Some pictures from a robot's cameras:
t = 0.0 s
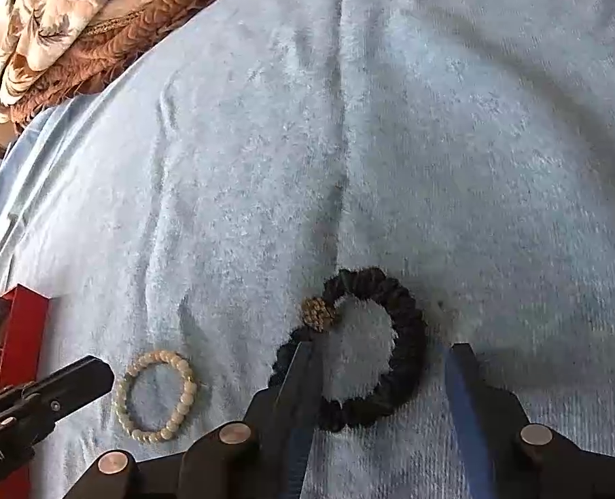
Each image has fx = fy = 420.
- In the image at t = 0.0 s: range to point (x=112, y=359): 23 centimetres
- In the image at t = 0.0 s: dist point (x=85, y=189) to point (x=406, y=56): 33 centimetres
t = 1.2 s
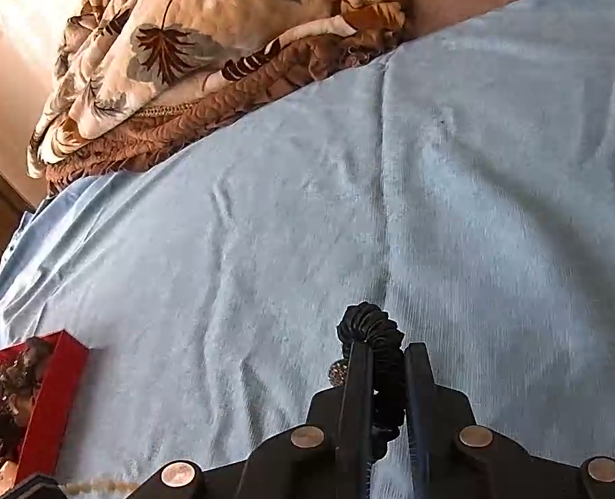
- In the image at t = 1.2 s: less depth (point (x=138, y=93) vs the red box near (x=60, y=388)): The red box near (x=60, y=388)
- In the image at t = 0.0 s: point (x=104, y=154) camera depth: 38 centimetres
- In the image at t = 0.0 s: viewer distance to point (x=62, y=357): 28 centimetres
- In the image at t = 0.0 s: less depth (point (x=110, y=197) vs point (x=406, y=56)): Point (x=406, y=56)
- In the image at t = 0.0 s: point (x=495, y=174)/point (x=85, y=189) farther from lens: Point (x=85, y=189)
